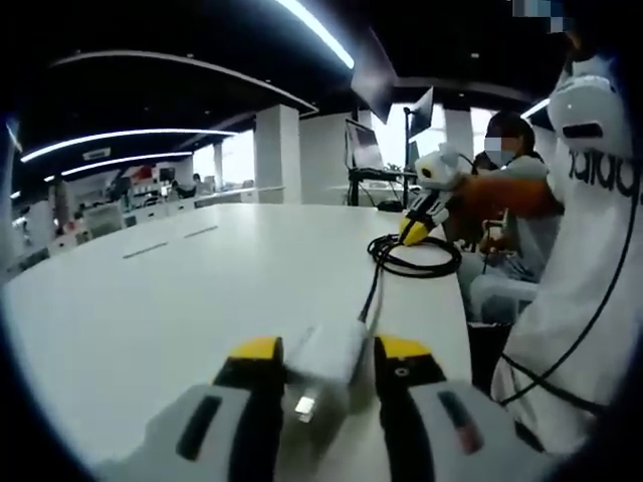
Let me know the depth of the spot at pixel <344, 97>. (Unit: meters) Roughly is fine. Answer in a sentence.

In camera coordinates, the spot at pixel <344, 97> has a depth of 3.9 m.

What's the range from the camera to the spot at pixel <396, 123>? (Unit: meters) Roughly is fine. Answer in a sentence.

The spot at pixel <396, 123> is at a depth of 4.1 m.

The spot at pixel <417, 263> vs the spot at pixel <269, 108>: is the first one nearer the camera? Write 1 for yes and 0 for no.

1

If I'm looking through this camera, how far away is the spot at pixel <444, 130>? (Unit: meters) Roughly is fine. Answer in a sentence.

The distance from the camera to the spot at pixel <444, 130> is 3.7 m.

The spot at pixel <413, 211> and the spot at pixel <179, 202>: which is further from the camera? Answer in a sentence.

Between the spot at pixel <413, 211> and the spot at pixel <179, 202>, the object deeper in the scene is the spot at pixel <179, 202>.

Please give distance of the spot at pixel <417, 263> from the spot at pixel <396, 123>. (Unit: meters) Roughly is fine. Answer in a sentence.

The 3D distance between the spot at pixel <417, 263> and the spot at pixel <396, 123> comes to 4.8 m.

